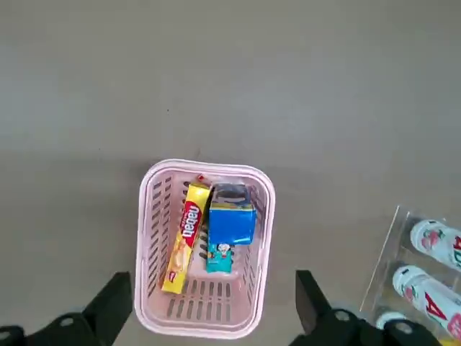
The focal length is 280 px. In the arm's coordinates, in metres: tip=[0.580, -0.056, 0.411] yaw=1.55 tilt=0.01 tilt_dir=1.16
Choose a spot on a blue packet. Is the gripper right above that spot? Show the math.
Blue packet: pixel (233, 216)
Going straight down, the gripper lands at: (225, 177)
Error right in the picture: about 0.013 m
Error up in the picture: about -0.034 m
Picture right, in the arm's axes = (cos(yaw), sin(yaw)) = (cos(1.55), sin(1.55)) = (0.021, 1.000)
Picture up, in the arm's axes = (-sin(yaw), cos(yaw)) = (-1.000, 0.021)
Move = error right * picture right + error up * picture up = 0.013 * (0.021, 1.000) + (-0.034) * (-1.000, 0.021) = (0.034, 0.012) m
Target = tip + move = (0.580, -0.056) + (0.034, 0.012) = (0.614, -0.044) m
Length of the move = sqrt(0.034^2 + 0.012^2) = 0.036 m
Lined up (within 0.02 m)? 0.036 >= 0.02, so no
